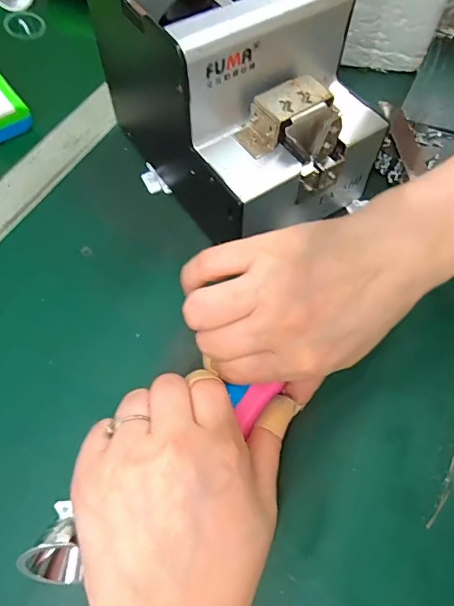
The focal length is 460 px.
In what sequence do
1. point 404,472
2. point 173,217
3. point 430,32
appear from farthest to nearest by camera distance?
point 430,32 > point 173,217 > point 404,472

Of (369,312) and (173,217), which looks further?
(173,217)

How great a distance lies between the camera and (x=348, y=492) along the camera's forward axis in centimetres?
27.2

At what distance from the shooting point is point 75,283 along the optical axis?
1.069 feet

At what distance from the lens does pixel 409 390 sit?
0.975 feet

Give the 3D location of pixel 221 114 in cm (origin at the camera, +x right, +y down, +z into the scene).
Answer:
(-0.4, -12.3, 28.6)

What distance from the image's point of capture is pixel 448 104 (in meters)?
0.418

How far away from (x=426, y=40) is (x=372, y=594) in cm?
43.6

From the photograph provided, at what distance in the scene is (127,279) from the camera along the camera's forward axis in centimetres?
33.0

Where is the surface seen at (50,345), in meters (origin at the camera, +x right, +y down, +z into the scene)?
(-0.115, 0.027, 0.305)

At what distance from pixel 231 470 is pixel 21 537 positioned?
139 mm

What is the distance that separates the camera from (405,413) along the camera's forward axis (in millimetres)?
291

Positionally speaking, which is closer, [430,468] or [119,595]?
[119,595]

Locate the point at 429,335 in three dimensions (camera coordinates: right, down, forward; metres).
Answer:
(0.140, 0.021, 0.318)

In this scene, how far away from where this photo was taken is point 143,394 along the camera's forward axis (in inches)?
9.13

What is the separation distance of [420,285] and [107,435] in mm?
167

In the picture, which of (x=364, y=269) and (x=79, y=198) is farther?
(x=79, y=198)

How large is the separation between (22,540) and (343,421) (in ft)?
0.623

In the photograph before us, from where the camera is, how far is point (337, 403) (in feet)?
0.959

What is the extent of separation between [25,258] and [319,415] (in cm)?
23.3

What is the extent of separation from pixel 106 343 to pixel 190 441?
5.25 inches

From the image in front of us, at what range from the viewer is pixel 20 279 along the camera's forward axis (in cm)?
32.7

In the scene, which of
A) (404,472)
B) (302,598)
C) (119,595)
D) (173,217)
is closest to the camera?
(119,595)
